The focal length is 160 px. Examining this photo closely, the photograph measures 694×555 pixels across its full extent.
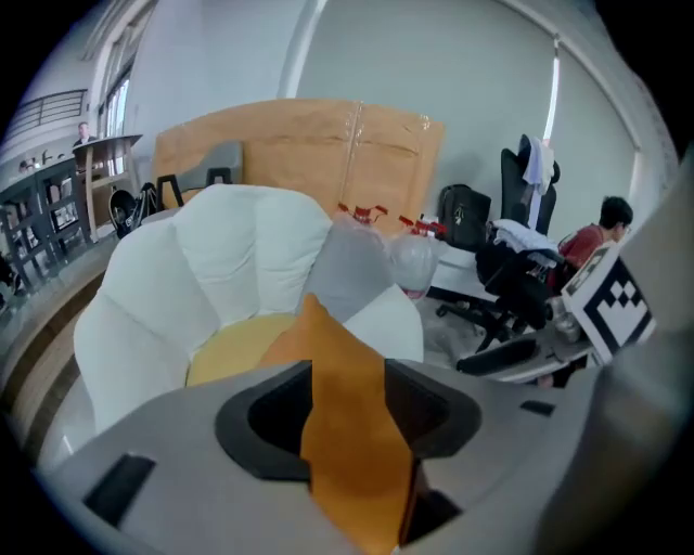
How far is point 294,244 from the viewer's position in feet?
1.427

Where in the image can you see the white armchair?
(163, 283)

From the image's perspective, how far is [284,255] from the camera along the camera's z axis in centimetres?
43.0

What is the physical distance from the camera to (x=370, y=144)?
630mm

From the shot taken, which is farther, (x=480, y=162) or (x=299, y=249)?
(x=480, y=162)

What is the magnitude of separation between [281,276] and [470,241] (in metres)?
1.028

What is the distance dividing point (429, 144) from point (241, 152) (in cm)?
93.5

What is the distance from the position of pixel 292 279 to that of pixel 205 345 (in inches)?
12.06

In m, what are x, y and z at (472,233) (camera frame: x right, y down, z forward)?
(0.736, -0.268, 0.840)

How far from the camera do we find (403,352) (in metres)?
0.390

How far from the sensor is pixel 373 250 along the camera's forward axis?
0.491 m

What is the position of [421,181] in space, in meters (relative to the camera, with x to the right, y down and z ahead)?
(0.338, -0.463, 0.683)

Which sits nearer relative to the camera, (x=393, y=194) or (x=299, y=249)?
(x=299, y=249)

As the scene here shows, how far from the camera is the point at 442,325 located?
86.2 centimetres

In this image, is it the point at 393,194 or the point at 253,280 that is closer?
the point at 253,280

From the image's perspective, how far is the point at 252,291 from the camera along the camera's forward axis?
0.428 metres

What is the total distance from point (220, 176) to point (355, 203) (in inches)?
24.46

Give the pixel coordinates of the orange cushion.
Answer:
[345, 370]

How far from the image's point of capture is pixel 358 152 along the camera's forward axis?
653 mm
